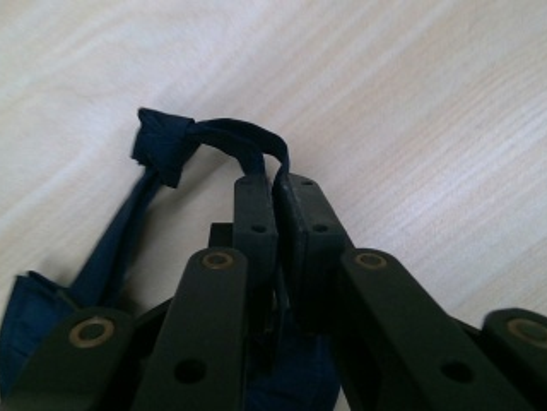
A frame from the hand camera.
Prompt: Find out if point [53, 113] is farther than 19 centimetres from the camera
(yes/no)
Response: No

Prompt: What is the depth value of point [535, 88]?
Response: 13.3 centimetres

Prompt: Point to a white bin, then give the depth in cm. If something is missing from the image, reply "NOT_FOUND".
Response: NOT_FOUND

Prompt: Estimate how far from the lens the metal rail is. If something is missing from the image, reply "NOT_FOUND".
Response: NOT_FOUND

